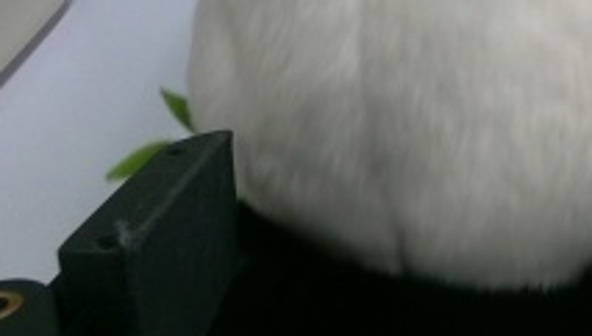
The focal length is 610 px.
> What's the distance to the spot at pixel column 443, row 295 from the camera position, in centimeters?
Around 11cm.
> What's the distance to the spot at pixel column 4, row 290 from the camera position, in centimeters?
Around 7cm.
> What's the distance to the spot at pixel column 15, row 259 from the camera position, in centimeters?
Around 26cm.
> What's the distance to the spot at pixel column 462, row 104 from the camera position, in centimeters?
Around 10cm.
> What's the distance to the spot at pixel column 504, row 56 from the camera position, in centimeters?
Around 10cm.
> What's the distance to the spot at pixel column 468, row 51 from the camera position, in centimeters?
Around 10cm.
